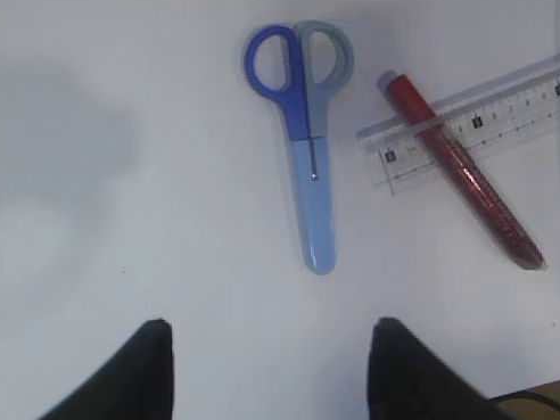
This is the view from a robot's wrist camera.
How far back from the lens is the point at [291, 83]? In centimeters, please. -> 26.9 centimeters.
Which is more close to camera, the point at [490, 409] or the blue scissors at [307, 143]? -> The point at [490, 409].
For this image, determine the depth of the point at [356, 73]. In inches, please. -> 11.1 inches.
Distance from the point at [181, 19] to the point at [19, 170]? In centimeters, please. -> 10.0 centimeters.
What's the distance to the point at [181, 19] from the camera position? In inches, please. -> 10.1 inches.
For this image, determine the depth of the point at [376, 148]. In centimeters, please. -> 28.7 centimeters.
